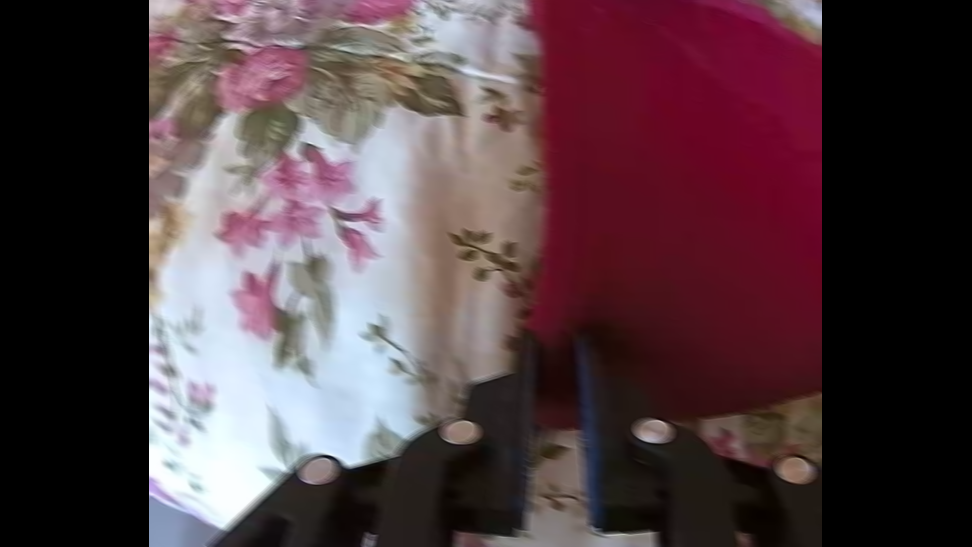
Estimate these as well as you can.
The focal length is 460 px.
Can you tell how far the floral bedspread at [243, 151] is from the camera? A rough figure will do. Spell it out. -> One hundred fifty-seven millimetres.
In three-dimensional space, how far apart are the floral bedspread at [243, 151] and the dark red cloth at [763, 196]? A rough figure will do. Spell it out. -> One hundred ninety-six millimetres.
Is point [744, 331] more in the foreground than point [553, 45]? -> Yep.
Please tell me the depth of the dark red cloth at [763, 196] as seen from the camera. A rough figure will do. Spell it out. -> One hundred forty-two millimetres.
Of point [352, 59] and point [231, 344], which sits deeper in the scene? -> Point [352, 59].
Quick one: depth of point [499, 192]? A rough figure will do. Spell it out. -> One hundred sixty-one millimetres.
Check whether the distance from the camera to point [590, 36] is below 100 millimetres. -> Nope.
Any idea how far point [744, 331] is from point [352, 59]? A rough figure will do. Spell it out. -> One hundred ninety-five millimetres.
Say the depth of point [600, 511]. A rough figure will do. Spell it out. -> Sixty-six millimetres.
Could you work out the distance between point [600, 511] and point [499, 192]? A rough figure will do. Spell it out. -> One hundred eighteen millimetres.
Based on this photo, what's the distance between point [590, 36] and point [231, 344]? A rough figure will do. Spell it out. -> One hundred seventy-four millimetres.
